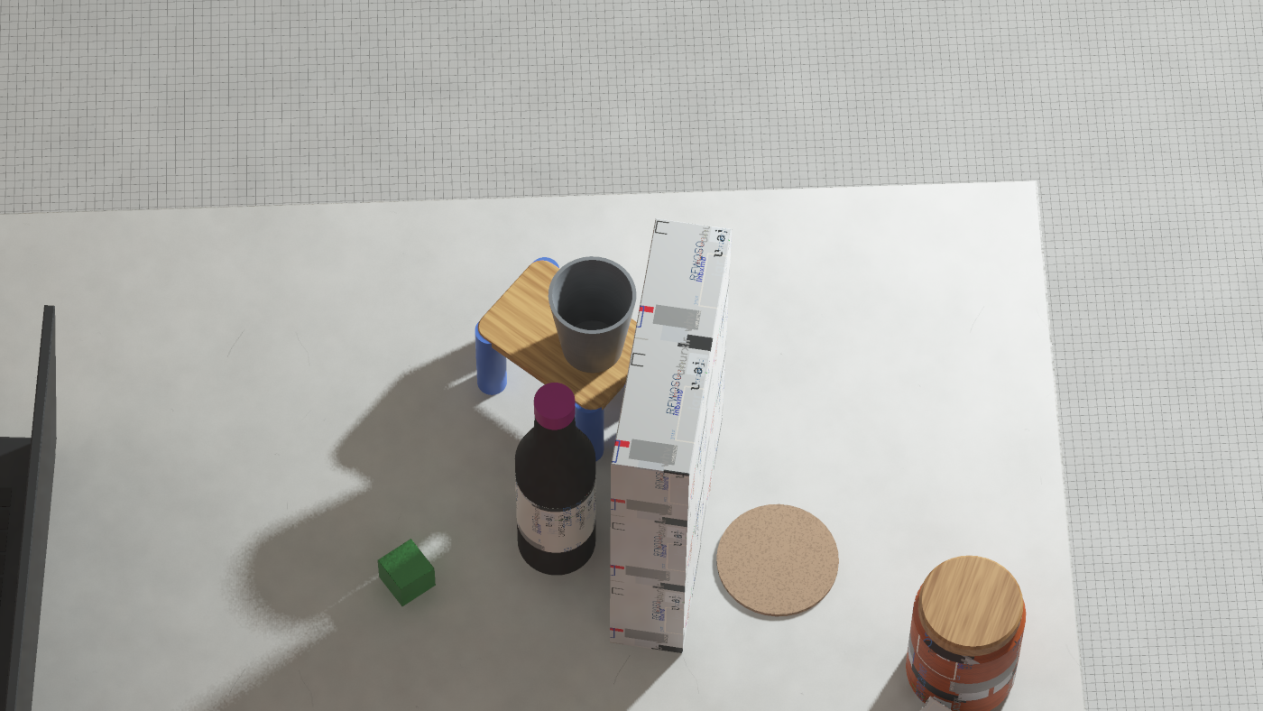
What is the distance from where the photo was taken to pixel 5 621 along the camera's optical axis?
3.696 meters

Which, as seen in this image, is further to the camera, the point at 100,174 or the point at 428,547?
the point at 100,174

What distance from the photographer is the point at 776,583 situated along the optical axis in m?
3.724

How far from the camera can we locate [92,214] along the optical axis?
387.7 cm

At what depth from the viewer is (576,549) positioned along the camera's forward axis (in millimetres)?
3700

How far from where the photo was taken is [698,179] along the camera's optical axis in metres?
4.717

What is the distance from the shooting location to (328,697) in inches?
144.92

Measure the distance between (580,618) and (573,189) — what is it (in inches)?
41.78

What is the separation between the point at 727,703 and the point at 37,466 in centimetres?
55.7

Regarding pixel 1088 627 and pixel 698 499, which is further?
pixel 1088 627

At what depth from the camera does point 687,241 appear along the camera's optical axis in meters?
3.523

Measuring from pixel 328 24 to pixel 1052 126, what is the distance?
0.715 meters

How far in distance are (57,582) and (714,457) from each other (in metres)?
0.510

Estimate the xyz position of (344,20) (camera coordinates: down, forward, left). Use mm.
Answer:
(-329, 4799, 282)

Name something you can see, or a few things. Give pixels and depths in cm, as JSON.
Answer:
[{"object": "cube", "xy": [406, 572], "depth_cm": 369.6}, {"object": "coaster", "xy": [778, 560], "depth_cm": 373.3}]

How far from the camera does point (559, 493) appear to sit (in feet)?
11.836

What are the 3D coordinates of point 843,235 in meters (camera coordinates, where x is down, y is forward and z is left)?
(-0.095, 3.872, -0.168)
